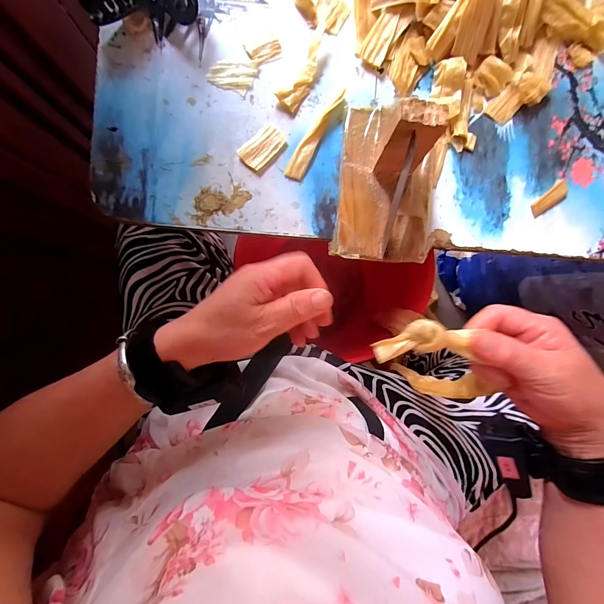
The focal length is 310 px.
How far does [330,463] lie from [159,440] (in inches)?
7.82

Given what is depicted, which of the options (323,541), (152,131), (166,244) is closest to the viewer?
(323,541)

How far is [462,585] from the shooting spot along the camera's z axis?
0.20m

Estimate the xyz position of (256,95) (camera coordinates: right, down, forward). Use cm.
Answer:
(-4.5, -20.3, 30.8)

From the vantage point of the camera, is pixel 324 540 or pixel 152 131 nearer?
pixel 324 540

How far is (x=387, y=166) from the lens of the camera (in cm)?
27.3

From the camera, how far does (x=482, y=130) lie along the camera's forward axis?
326mm

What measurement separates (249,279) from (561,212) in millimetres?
341

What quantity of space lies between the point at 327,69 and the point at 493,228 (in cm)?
23.3

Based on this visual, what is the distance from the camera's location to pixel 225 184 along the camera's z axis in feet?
1.00

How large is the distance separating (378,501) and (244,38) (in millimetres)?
431

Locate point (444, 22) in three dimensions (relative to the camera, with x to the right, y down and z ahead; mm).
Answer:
(135, -265, 297)

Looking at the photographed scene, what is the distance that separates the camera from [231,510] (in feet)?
0.65

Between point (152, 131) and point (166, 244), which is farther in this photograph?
point (166, 244)

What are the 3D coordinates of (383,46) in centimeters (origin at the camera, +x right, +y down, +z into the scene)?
(8.0, -25.2, 30.9)

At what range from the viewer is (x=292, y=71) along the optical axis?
0.31 metres

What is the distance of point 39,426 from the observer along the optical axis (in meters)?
0.21

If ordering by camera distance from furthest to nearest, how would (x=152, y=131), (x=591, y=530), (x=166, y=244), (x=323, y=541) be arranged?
(x=166, y=244) → (x=152, y=131) → (x=591, y=530) → (x=323, y=541)

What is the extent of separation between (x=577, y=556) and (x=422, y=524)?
5.09 inches

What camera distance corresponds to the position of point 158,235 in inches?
15.45

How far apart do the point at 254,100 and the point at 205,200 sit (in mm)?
110

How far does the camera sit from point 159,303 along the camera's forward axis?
1.240 ft

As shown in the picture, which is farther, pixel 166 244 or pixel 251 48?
pixel 166 244
